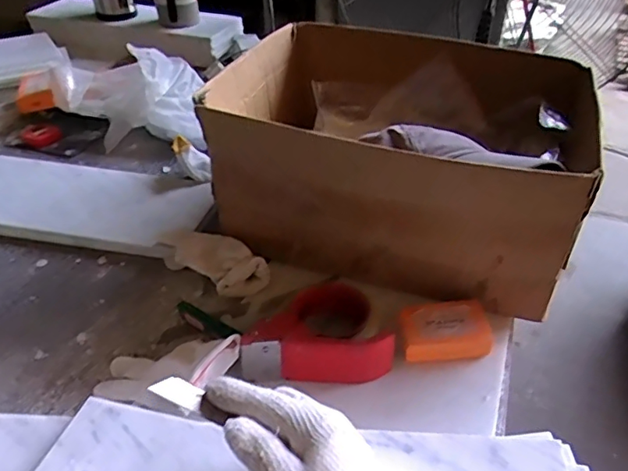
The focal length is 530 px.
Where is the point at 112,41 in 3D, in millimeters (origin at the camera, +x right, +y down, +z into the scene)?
(-459, -447, 1282)

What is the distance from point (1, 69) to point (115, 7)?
1.021 feet

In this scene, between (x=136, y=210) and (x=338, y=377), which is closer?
(x=338, y=377)

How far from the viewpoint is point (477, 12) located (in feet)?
4.340

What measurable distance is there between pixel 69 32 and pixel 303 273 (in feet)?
3.236

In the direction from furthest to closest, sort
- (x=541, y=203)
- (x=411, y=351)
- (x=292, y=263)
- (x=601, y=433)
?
(x=601, y=433)
(x=292, y=263)
(x=411, y=351)
(x=541, y=203)

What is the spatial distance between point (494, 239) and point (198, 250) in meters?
0.344

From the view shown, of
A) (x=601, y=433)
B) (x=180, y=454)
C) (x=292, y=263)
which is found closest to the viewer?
(x=180, y=454)

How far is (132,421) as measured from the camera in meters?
0.437

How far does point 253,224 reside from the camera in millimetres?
670

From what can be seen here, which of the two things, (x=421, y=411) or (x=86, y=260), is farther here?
(x=86, y=260)

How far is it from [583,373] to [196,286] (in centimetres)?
118.3

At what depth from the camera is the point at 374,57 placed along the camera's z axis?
82.7 centimetres

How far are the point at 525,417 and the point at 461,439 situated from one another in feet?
3.424

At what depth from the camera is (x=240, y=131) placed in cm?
58.7

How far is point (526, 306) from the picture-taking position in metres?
0.579

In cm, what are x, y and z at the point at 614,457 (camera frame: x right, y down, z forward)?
(74.3, 55.0, 125.8)

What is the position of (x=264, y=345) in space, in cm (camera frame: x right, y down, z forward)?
(-4.6, 10.5, 52.0)

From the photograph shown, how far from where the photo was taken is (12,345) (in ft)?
2.039

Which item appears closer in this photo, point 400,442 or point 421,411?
point 400,442

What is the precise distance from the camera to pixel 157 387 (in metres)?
0.372

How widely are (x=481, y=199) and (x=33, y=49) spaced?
1036 millimetres

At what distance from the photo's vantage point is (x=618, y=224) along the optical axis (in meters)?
1.660
